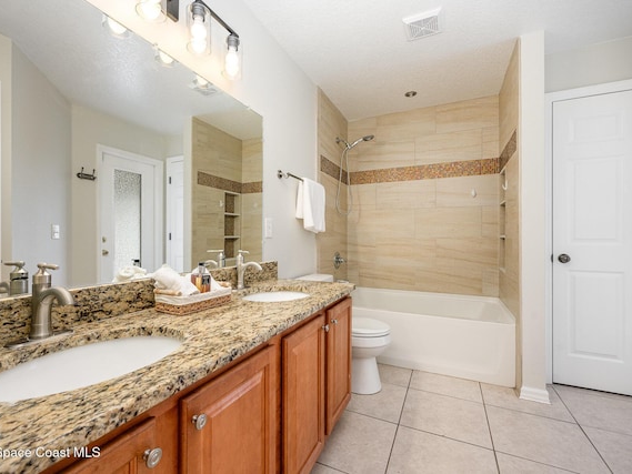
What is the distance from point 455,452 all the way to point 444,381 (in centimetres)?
79

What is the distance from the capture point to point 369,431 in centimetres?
166

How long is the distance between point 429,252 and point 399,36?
1.96m

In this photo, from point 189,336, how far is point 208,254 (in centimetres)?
77

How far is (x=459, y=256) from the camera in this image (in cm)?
303

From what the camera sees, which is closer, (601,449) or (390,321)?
(601,449)

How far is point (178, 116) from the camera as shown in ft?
4.46

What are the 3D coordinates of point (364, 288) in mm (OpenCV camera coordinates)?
(530, 564, 3346)

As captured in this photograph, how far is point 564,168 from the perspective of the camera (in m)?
2.22

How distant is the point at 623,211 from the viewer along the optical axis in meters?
2.08

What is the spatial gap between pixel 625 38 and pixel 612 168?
0.87m

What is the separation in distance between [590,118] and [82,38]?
2931 mm

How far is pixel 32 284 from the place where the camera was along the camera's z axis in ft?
2.49

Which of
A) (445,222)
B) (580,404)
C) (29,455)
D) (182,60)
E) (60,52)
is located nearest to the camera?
(29,455)

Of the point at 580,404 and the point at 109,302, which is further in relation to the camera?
the point at 580,404

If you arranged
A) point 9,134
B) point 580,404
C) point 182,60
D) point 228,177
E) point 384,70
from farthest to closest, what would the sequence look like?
point 384,70
point 580,404
point 228,177
point 182,60
point 9,134

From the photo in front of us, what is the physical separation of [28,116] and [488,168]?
325 centimetres

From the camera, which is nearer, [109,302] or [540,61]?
[109,302]

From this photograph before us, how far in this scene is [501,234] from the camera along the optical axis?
9.18 feet

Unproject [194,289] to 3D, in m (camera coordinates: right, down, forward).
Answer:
(-0.45, 0.20, 1.11)

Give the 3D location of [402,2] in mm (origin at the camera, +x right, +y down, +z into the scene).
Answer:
(493, -1345, 1755)

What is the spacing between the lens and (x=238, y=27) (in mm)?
1694

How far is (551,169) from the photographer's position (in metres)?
2.24
